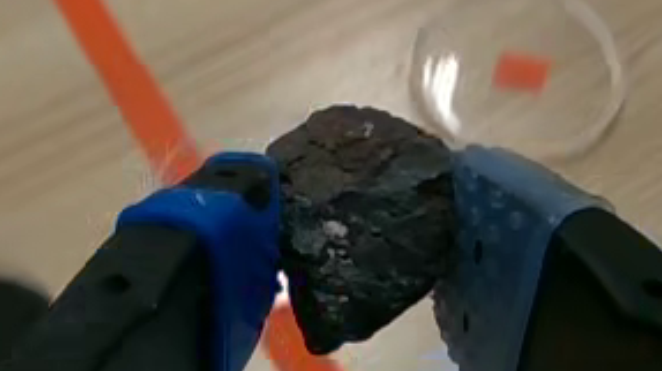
Looking at the dark rough rock at column 365, row 176, how wide is it? Answer in m. No need to be exact.
-> 0.03 meters.
The dark rough rock at column 365, row 176 — real length? Answer in m. No need to be exact.
-> 0.04 meters.
What's the camera depth reading for the dark rough rock at column 365, row 176?
(A) 0.15 meters
(B) 0.26 meters
-> (A) 0.15 meters
